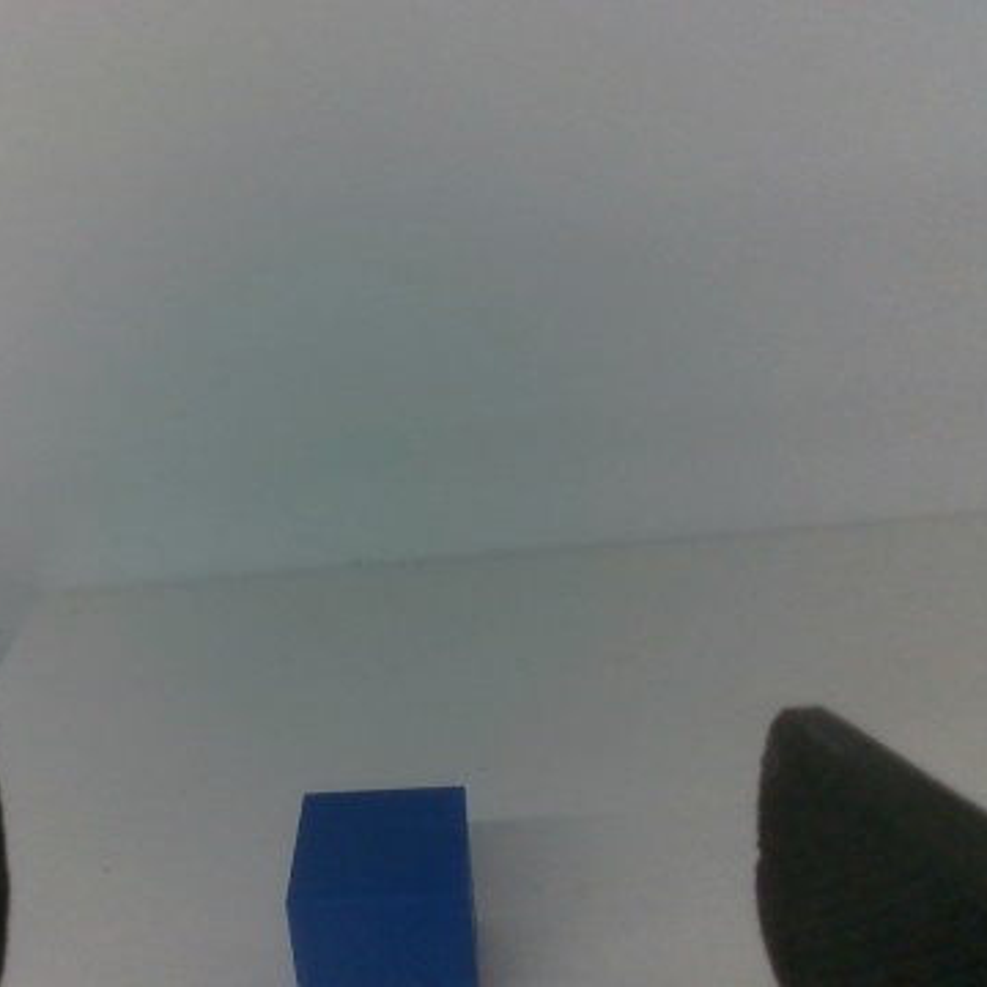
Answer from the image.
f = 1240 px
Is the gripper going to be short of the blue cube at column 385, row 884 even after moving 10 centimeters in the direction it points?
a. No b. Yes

b

